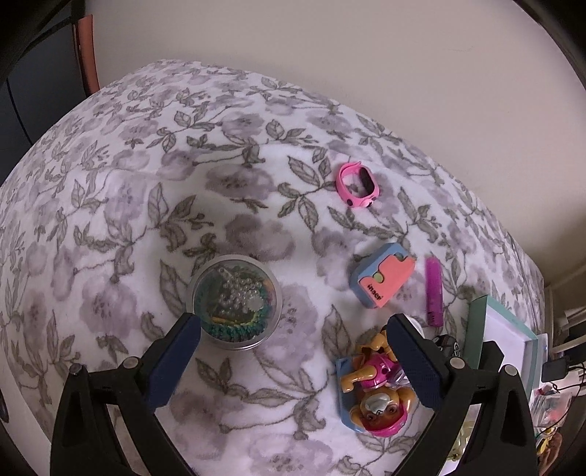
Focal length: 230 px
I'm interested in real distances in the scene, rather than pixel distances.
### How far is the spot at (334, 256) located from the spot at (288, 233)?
Around 5.1 cm.

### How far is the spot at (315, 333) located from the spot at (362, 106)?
Around 40.7 cm.

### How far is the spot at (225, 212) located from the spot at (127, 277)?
Around 11.6 cm.

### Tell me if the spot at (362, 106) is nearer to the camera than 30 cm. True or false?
False.

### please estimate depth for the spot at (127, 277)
Around 16.7 cm.

